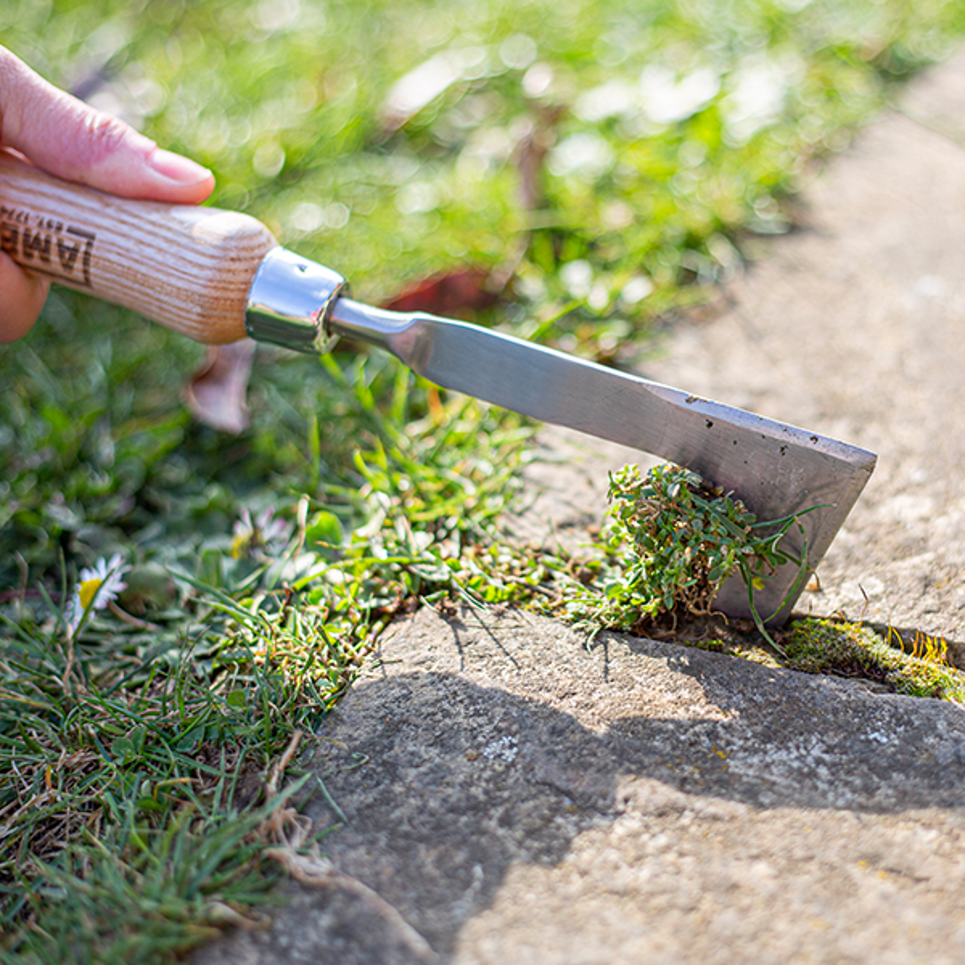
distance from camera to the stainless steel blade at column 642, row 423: 29.5 centimeters
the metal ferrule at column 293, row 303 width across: 2.5 centimeters
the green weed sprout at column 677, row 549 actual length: 5.7 centimeters
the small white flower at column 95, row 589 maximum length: 2.4 centimeters
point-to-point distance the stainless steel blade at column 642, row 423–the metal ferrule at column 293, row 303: 8.9 centimeters
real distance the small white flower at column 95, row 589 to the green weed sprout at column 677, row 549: 15.0 centimeters
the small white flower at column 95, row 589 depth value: 32.5 centimeters
